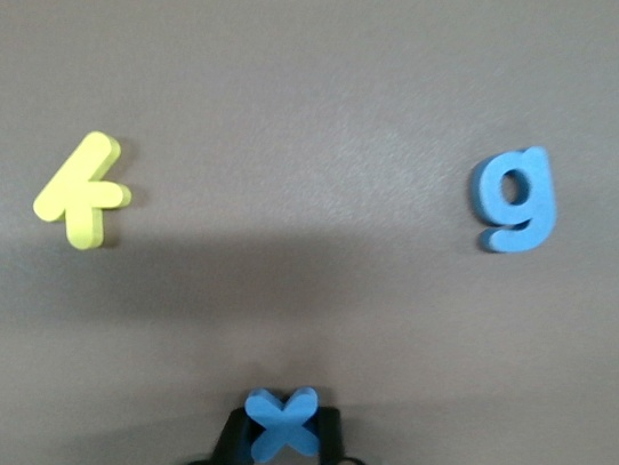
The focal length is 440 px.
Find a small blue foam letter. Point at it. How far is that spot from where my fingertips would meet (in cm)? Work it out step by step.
Where the fingertips would meet: pixel (284, 437), depth ≈ 16.4 cm
Small blue foam letter: pixel (524, 219), depth ≈ 14.3 cm
Ahead = object depth − fingertip depth = 14.3 − 16.4 = -2.1 cm
Right of the fingertips ≈ 8.0 cm
Down from the fingertips ≈ -7.8 cm
Distance = √(ahead² + right² + down²) = √((-2.1)² + 8.0² + (-7.8)²) = 11.4 cm
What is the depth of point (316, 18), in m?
0.14
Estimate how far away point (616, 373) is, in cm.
15.7
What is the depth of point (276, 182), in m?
0.15
